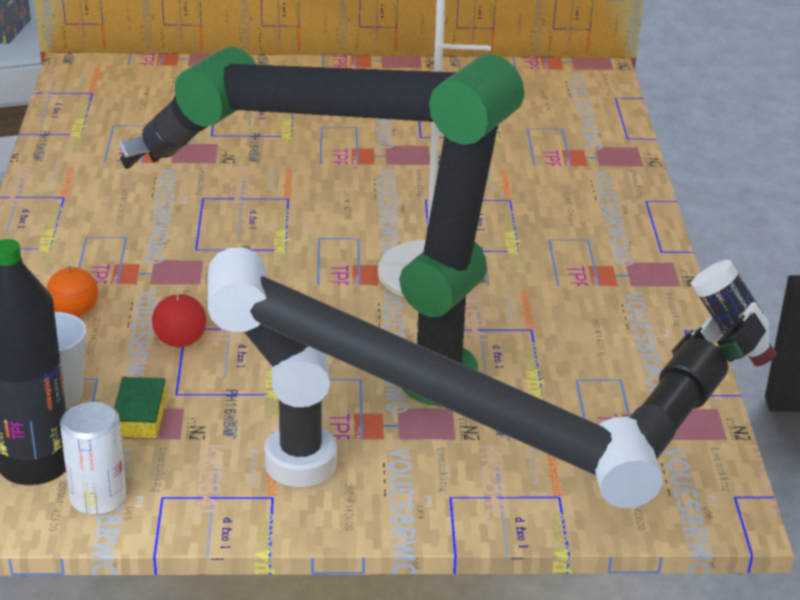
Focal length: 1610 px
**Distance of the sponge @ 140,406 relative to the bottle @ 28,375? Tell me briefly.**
It's about 0.20 m.

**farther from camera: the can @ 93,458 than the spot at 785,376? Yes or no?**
No.

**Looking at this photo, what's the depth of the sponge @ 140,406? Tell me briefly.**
The sponge @ 140,406 sits about 2.00 m away.

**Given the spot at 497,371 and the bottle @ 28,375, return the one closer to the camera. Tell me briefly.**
The nearer one is the bottle @ 28,375.

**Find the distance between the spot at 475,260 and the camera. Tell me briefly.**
I'd say 2.00 m.

